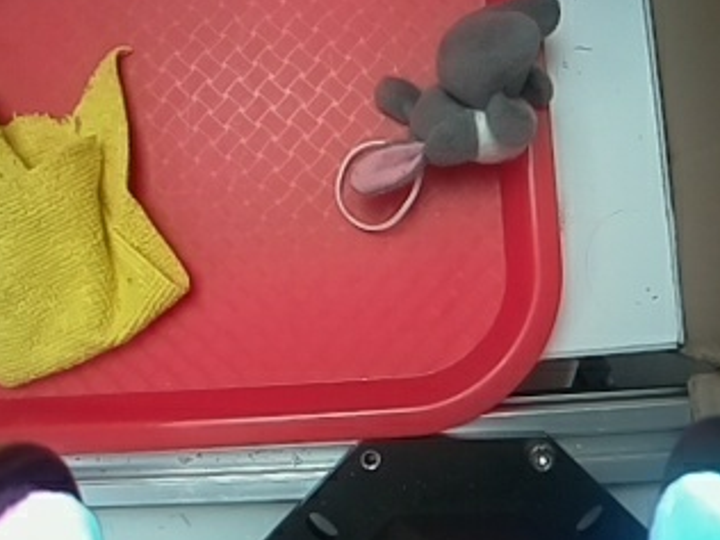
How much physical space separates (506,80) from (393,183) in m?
0.056

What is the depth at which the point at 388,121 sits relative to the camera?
0.944ft

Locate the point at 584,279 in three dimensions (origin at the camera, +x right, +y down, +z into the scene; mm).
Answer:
(85, 4, 287)

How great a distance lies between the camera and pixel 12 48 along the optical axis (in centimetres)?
29.4

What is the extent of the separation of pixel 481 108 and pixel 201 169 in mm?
112

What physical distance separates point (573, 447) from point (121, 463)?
0.562 feet

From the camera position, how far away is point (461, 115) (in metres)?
0.250

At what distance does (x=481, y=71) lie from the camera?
242mm

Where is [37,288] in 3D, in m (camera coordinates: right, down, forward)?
(-0.125, 0.008, 0.290)

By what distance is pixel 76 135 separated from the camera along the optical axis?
29.0cm

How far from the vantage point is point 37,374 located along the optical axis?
11.56 inches

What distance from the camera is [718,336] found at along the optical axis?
25.9 centimetres

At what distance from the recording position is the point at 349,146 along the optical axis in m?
0.289

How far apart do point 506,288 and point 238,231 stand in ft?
0.345

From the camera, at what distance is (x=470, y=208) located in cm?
28.8

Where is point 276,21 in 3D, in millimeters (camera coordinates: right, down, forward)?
(-33, -98, 290)

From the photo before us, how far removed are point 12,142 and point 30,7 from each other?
0.056 metres

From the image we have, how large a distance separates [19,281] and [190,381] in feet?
0.253
